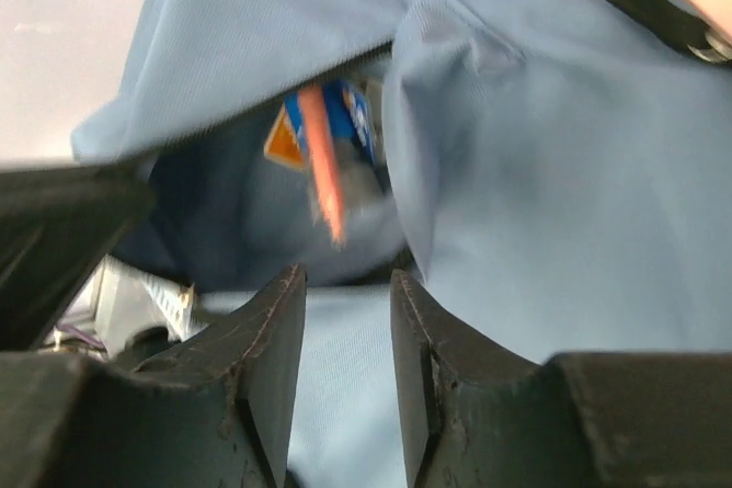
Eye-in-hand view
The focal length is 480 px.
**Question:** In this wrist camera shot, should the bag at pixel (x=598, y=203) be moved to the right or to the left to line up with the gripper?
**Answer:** left

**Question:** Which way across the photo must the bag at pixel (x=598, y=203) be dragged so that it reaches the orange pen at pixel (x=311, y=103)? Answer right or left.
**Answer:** left

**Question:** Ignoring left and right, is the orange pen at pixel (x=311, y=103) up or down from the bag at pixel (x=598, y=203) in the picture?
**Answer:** up

